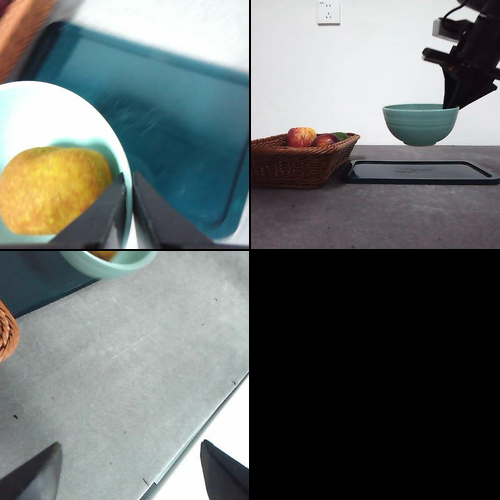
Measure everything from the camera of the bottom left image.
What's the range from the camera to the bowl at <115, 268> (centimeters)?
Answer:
34.3 cm
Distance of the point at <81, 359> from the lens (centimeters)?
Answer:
36.6 cm
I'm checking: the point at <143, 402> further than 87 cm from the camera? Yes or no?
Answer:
no
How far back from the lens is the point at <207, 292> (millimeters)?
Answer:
522 mm
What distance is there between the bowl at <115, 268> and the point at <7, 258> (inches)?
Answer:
5.7 in
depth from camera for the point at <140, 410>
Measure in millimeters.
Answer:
369 mm
